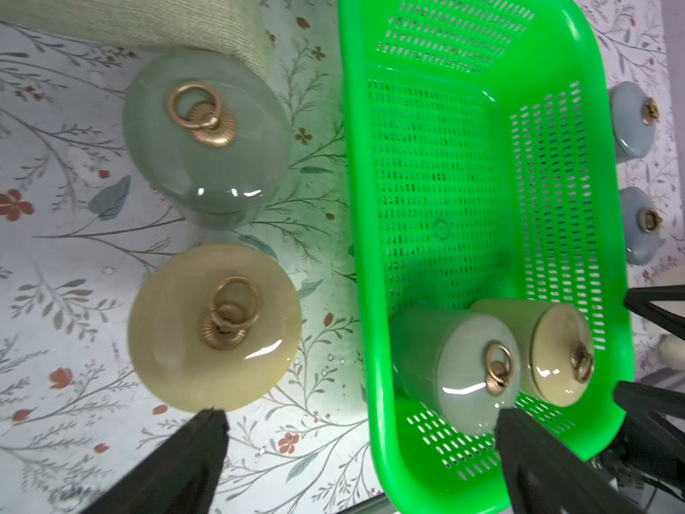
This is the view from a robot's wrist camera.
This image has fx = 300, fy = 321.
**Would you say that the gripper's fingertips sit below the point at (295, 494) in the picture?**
No

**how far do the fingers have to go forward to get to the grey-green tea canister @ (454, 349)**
About 0.090 meters

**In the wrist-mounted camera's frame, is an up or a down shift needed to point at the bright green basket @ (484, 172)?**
Up

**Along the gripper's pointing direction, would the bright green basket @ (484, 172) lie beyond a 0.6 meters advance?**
No

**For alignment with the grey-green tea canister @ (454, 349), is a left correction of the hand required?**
No

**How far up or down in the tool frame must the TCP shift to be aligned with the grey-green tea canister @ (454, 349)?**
0.056 meters down

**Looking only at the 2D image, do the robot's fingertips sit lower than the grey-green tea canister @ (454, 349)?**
Yes

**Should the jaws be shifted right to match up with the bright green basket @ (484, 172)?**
Yes

